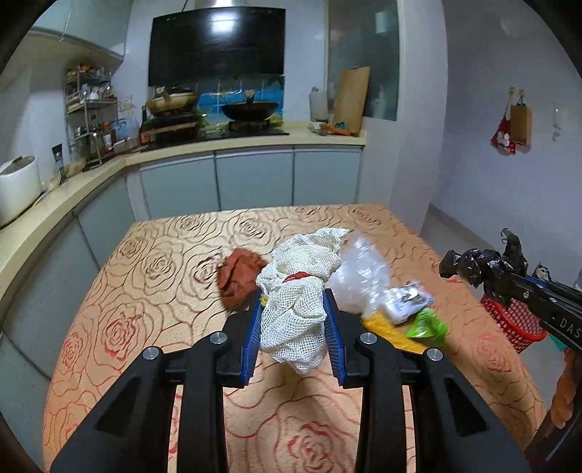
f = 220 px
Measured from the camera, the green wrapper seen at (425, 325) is 21.8 centimeters away.
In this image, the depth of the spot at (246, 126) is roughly 111.1 centimeters.
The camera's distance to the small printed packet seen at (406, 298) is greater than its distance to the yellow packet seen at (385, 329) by 7.4 centimeters.
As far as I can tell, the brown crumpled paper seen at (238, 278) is 26.6 centimeters from the camera.
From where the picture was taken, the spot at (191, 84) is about 105.9 centimeters away.
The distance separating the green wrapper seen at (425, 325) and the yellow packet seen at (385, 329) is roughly 9.2 centimeters.
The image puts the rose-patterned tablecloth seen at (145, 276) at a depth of 31.1 centimeters.
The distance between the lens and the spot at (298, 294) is 10.5 centimeters.
